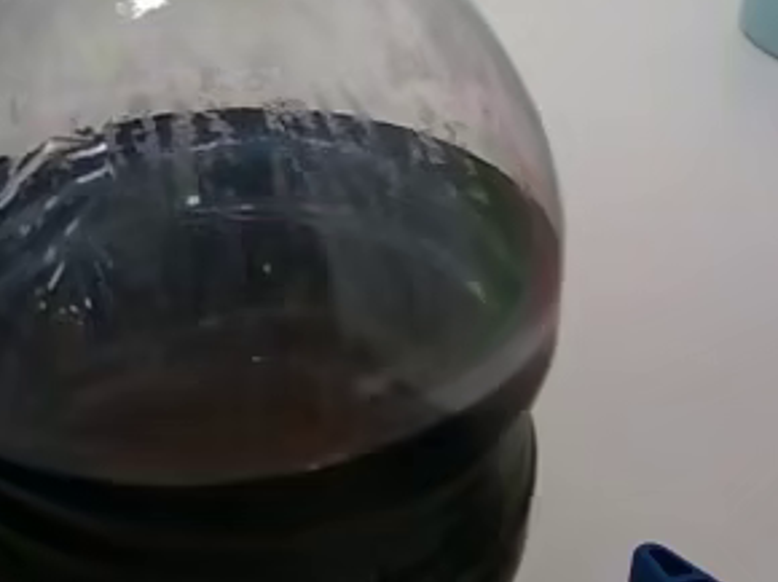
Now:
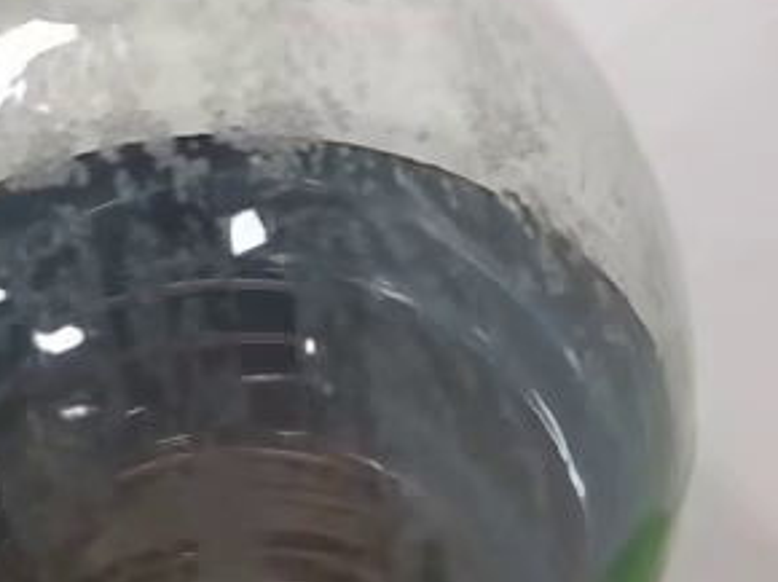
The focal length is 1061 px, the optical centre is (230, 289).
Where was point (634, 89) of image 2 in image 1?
out of view
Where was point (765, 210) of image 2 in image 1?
out of view
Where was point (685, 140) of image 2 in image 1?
out of view
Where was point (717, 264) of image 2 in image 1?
out of view
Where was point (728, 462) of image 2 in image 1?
out of view
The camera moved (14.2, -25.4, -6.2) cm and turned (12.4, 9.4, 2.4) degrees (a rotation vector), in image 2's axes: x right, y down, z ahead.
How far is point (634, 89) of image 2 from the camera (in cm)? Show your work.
Same point in image 1: out of view, so can't triangulate
Depth by eye ≈ 44.7 cm
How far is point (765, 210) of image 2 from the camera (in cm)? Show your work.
Same point in image 1: out of view, so can't triangulate
Depth by eye ≈ 41.3 cm
